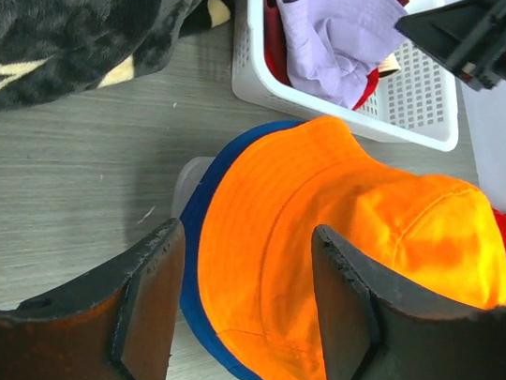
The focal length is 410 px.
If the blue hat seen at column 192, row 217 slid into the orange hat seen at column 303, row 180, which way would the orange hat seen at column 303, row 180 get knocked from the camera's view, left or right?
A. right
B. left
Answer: A.
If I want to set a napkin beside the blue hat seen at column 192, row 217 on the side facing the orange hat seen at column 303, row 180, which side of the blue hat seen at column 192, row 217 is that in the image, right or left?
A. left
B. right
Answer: B.
